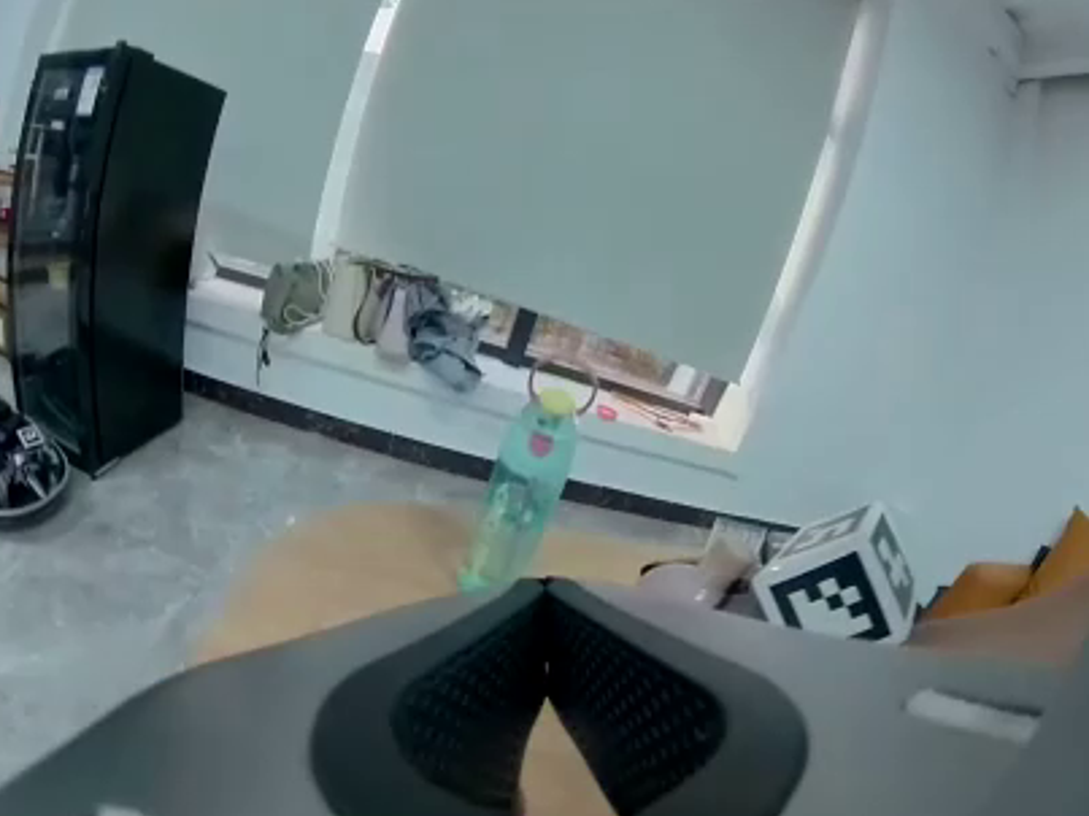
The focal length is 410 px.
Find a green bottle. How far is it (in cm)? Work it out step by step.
Pixel: (522, 487)
Edge pixels: (490, 485), (554, 505)
Size in pixels = √((554 - 490)² + (505 - 485)²) = 67 px
Physical size ≈ 6.9 cm
Depth = focal length × physical size / size in pixels = 410 × 6.9 / 67 = 42.2 cm
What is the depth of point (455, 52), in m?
1.20
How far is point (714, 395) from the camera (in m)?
1.77
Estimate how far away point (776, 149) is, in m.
1.35
